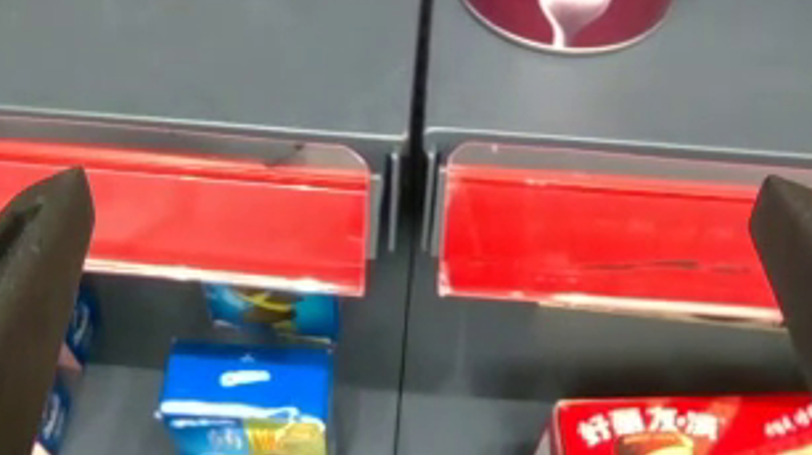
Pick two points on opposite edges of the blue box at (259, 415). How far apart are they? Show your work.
True span ≈ 9.7 cm
Edges: (157, 413), (329, 418)
Span in the image = √((329 - 157)² + (418 - 413)²) = 172 px
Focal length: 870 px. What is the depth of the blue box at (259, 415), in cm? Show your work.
Distance from the camera = focal length · true span / span in the image = 870 · 9.7 / 172 = 49.1 cm
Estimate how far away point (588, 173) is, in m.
0.225
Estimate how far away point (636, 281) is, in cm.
23.7
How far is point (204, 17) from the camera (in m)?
0.260
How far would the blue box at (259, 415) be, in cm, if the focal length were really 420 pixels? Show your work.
Distance from the camera = focal length · true span / span in the image = 420 · 9.7 / 172 = 23.7 cm
